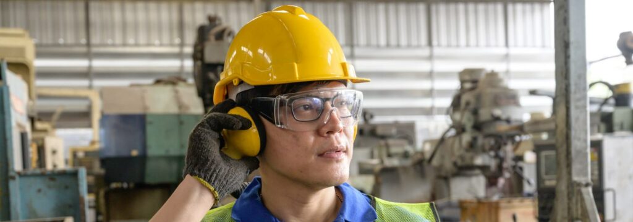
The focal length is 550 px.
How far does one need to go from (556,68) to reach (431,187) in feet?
13.5

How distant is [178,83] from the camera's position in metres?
5.57

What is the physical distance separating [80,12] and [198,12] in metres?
2.20

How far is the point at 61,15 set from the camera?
409 inches

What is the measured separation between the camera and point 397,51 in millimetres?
11297

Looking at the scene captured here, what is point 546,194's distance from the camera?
147 inches

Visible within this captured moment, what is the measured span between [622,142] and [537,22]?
9.22 m

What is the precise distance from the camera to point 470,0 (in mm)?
11727

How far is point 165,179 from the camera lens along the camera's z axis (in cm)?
518

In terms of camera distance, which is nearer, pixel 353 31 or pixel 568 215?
pixel 568 215

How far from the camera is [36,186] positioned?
10.9ft

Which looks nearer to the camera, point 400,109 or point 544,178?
point 544,178

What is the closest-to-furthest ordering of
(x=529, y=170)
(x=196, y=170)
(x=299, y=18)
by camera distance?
(x=196, y=170) → (x=299, y=18) → (x=529, y=170)

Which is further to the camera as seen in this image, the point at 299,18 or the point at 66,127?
the point at 66,127

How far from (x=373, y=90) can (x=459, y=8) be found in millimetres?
2704

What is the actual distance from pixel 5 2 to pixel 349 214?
10737 mm

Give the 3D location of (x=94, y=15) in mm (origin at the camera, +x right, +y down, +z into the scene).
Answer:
(-4214, -1805, 10445)

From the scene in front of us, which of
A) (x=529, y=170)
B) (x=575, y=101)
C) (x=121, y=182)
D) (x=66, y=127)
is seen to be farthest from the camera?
(x=66, y=127)

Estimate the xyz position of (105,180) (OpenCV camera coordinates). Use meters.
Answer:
(-1.96, 0.64, 5.11)

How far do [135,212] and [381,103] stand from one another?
659 cm

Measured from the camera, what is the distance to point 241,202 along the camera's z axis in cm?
150

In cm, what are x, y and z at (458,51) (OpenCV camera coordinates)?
(296, -123, 1143)

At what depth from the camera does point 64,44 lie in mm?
10266
